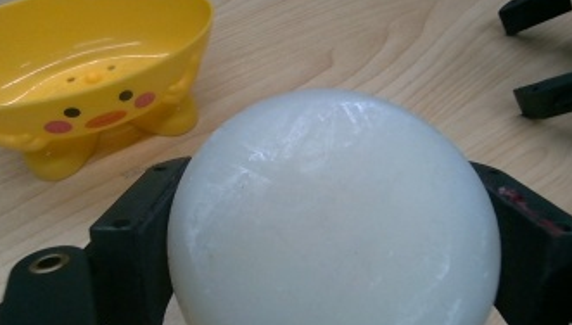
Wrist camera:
The spot at x=64, y=68 and the white ball at x=332, y=230 differ in depth, and the closer of them is the white ball at x=332, y=230.
The additional distance from the camera to the spot at x=266, y=33, beyond the yellow bowl at x=82, y=64, is 67 mm.
Seen from the camera, the spot at x=149, y=7 lies at a depth of 189 mm.
The yellow bowl at x=82, y=64 and the white ball at x=332, y=230 sit about 178 mm from each other.
The distance between the lens and the spot at x=168, y=80 is 162 mm.
In camera coordinates, the spot at x=26, y=14 has a depth of 171 mm.
